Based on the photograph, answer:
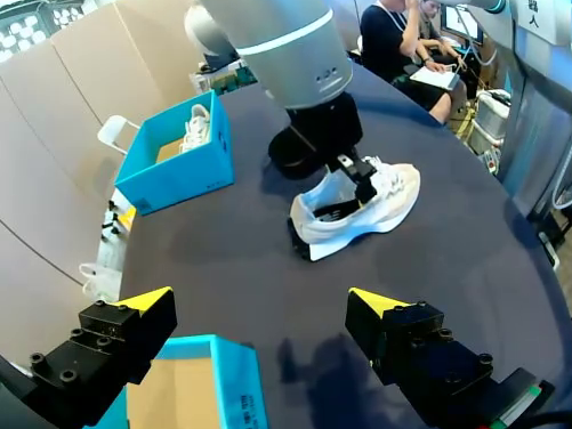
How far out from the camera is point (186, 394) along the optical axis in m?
0.310

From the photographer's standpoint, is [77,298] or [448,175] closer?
[448,175]

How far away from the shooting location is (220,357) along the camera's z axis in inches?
9.33

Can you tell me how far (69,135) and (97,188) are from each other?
0.603 metres

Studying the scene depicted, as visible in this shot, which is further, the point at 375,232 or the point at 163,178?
the point at 163,178

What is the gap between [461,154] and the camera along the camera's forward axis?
0.502 meters

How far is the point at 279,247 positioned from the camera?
47.3cm

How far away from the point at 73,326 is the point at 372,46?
2627 mm

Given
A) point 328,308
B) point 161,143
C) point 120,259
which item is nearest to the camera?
point 328,308

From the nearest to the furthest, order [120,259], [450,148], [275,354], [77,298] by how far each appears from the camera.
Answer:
1. [275,354]
2. [450,148]
3. [77,298]
4. [120,259]

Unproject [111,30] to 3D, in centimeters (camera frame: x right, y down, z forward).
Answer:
(-177.8, -192.6, 144.7)

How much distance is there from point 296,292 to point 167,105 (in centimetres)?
289.1

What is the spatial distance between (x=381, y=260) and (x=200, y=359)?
1.205ft

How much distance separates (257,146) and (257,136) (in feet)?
0.188

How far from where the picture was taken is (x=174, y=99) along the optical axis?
94.63 inches

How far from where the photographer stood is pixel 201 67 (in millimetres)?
1638

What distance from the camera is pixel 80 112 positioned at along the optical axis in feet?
5.077

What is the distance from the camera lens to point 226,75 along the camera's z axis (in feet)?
6.290

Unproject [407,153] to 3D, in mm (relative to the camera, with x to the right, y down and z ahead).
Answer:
(311, -149, 547)

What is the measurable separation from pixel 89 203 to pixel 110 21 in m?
1.964

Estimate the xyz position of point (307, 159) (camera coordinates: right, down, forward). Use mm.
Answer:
(25, -62, 269)

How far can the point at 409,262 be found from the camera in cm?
39.0
